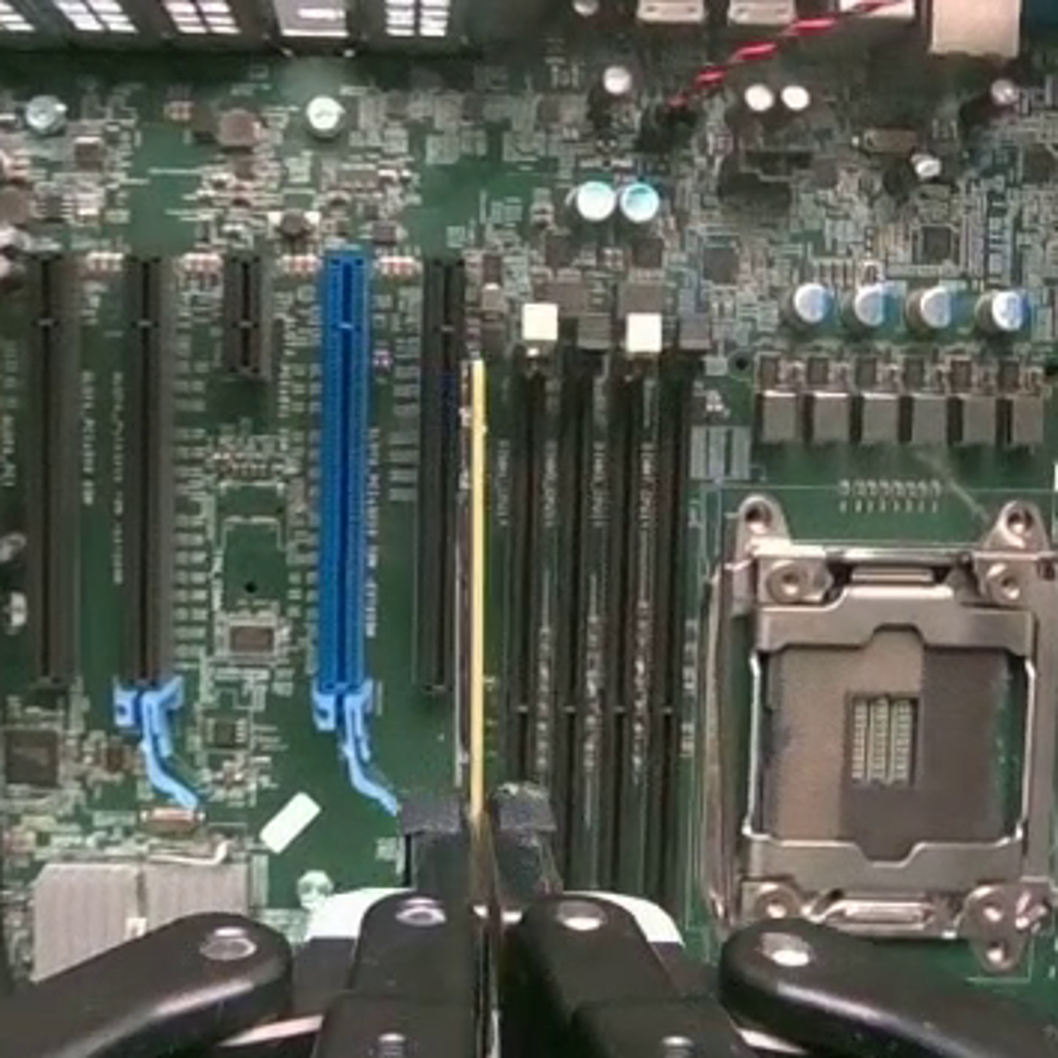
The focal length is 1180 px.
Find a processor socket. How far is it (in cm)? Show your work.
Location: (889, 731)
Edges: (710, 728), (1056, 738)
Size in pixels = √((1056 - 710)² + (738 - 728)²) = 346 px
Physical size ≈ 7.5 cm
Depth = focal length × physical size / size in pixels = 1180 × 7.5 / 346 = 25.6 cm
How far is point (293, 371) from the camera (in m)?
0.250
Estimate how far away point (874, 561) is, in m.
0.247
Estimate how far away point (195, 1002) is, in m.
0.092
